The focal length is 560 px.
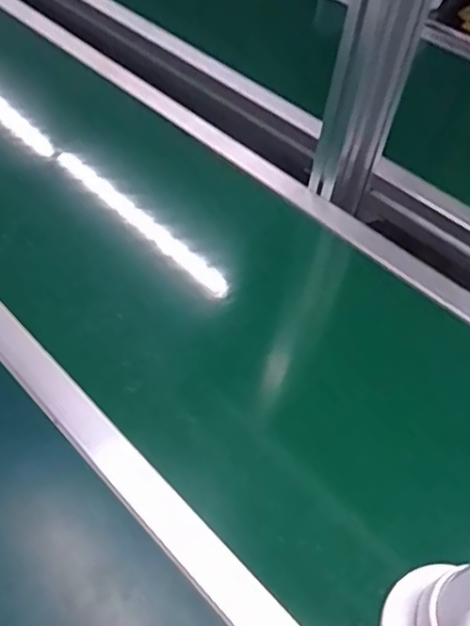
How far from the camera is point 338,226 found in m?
0.86

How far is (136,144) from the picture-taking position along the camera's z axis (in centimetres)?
154.9

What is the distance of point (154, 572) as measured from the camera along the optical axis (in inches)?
16.87

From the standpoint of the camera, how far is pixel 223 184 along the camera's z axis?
1.23m

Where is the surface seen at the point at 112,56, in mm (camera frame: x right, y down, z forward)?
(-279, -566, 1343)

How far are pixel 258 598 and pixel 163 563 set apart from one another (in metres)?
0.08

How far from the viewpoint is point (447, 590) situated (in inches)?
15.52

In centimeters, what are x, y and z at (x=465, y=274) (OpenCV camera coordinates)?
(37.9, -5.7, 96.1)

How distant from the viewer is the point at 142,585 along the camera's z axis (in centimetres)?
42.3

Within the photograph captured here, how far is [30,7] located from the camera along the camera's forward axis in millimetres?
1218

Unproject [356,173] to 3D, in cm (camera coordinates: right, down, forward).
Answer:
(17.0, -19.0, 83.6)

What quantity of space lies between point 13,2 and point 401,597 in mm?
1290

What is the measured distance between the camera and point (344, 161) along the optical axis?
79.7cm

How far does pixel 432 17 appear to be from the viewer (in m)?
1.32
